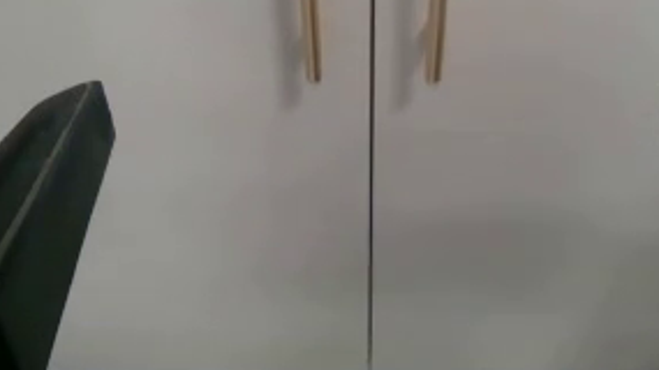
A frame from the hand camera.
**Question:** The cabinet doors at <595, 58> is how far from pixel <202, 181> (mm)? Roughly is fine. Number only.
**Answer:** 296

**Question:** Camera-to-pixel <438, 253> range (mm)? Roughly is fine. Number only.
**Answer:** 644

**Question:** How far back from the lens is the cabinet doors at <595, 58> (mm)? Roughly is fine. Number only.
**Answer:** 484

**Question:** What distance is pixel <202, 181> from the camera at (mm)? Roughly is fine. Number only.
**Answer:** 576

